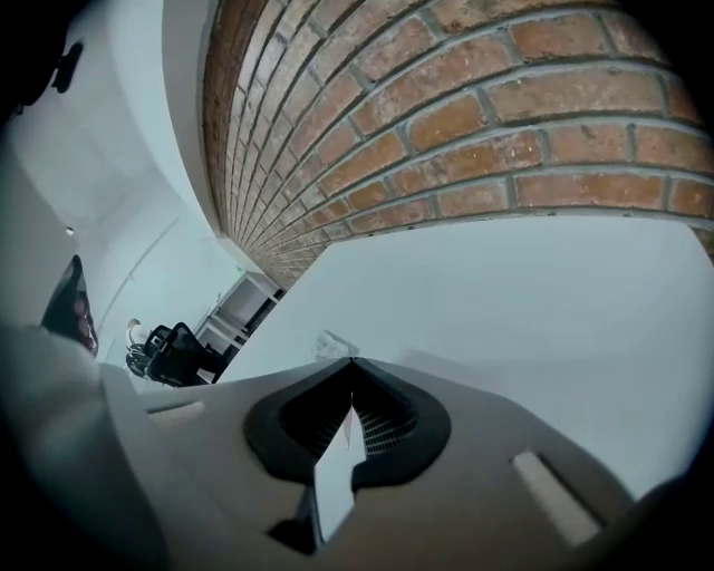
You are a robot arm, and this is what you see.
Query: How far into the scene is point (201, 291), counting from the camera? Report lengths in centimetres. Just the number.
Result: 197
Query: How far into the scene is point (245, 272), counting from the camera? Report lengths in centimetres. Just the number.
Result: 210
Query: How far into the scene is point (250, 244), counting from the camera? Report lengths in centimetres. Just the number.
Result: 142
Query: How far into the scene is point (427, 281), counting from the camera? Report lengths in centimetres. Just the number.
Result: 21
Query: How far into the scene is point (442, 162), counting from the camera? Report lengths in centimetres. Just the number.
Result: 19
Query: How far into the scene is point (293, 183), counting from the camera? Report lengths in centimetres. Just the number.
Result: 41
